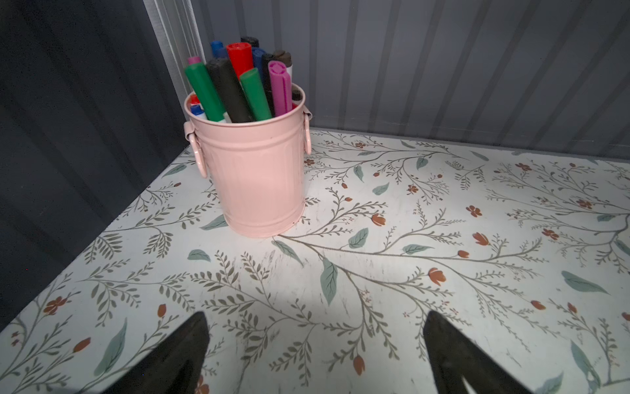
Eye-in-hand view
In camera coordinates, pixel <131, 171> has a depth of 300 mm.
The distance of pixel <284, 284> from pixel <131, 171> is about 269 mm.
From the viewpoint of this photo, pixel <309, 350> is 160 mm away.
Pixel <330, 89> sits 378 mm from the camera.
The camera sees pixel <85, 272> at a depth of 197 mm.
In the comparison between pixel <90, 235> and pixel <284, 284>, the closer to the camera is pixel <284, 284>.
